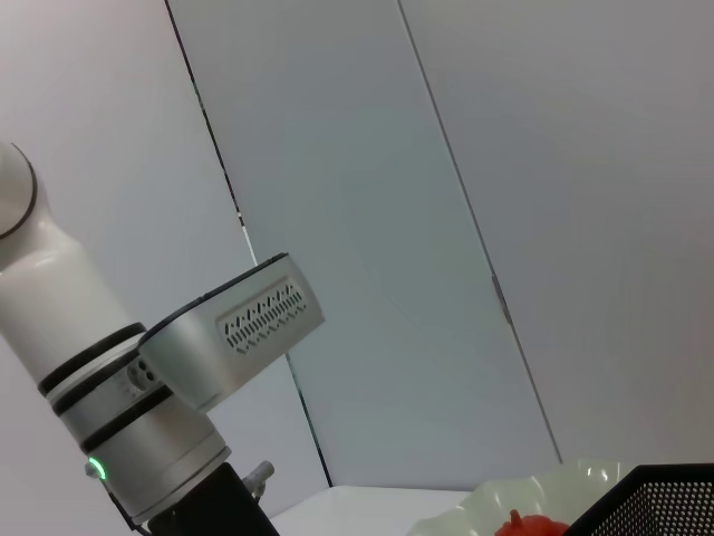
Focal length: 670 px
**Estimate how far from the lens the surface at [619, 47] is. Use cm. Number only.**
50.7

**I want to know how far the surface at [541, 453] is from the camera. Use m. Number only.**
0.657

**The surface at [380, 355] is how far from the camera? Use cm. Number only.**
80.6

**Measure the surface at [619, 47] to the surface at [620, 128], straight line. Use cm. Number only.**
6.0

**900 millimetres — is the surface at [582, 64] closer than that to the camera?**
yes

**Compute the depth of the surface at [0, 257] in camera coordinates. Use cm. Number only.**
35.6

